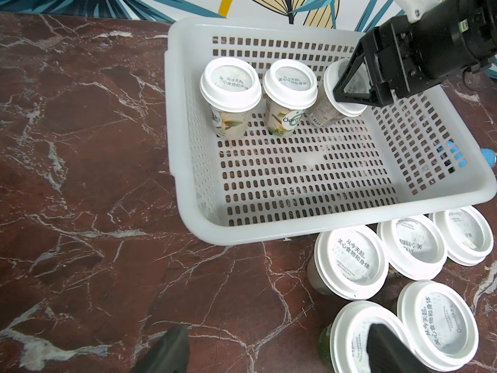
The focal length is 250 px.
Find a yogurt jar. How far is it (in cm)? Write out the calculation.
Pixel: (289, 78)
Edge pixels: (266, 99), (316, 94)
Size in pixels = sqrt((316 - 266)^2 + (99 - 94)^2) = 50 px
Real size ≈ 6.5 cm
Distance = focal length * real size / size in pixels = 250 * 6.5 / 50 = 32.5 cm
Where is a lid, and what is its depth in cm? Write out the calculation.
Pixel: (229, 84)
Edge pixels: (199, 84), (259, 84)
Size in pixels = 259 - 199 = 60 px
Real size ≈ 6.9 cm
Distance = focal length * real size / size in pixels = 250 * 6.9 / 60 = 28.8 cm
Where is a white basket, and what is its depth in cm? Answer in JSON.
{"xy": [395, 163], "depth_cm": 39.4}
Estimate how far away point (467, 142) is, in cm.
31.3
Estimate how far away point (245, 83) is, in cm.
30.8
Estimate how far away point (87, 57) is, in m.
0.37
